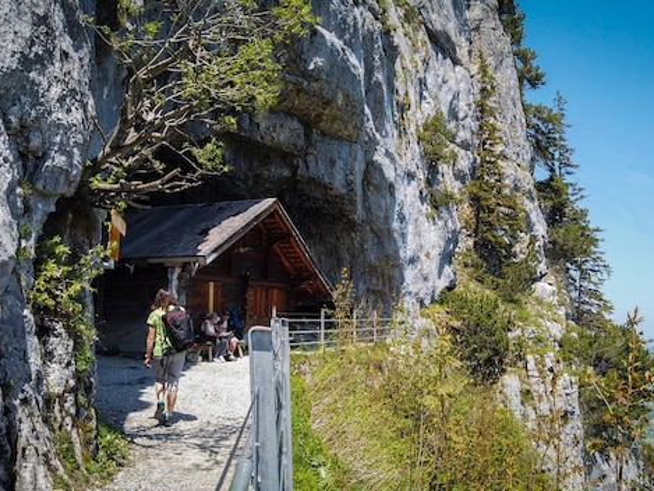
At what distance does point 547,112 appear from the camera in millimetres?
41182

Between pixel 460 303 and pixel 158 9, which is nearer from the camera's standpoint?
pixel 158 9

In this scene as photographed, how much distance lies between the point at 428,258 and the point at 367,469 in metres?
18.6

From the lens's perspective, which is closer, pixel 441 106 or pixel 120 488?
pixel 120 488

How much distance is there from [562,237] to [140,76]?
31.9m

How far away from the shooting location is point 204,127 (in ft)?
54.8

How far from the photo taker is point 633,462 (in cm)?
350

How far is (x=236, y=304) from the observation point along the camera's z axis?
59.0ft

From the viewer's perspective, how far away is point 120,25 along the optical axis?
9743 mm

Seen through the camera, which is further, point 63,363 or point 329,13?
point 329,13

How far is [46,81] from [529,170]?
1311 inches

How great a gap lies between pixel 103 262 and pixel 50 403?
2.72m

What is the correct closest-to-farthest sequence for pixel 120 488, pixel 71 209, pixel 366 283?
pixel 120 488
pixel 71 209
pixel 366 283

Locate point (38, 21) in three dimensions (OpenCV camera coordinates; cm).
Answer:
(-362, -281, 706)

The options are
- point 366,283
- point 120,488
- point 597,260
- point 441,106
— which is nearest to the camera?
point 120,488

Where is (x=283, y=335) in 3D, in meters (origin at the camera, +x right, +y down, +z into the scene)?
(-0.29, 0.61, 3.78)

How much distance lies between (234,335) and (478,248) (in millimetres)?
17547

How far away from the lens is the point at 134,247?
15040 mm

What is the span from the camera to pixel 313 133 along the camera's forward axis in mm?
19579

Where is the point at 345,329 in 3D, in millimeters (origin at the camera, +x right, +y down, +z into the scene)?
(342, 1556, 10143)

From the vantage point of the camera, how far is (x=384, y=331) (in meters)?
19.7

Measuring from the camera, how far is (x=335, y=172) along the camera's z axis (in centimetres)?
1988

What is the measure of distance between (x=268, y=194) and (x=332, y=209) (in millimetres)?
2565
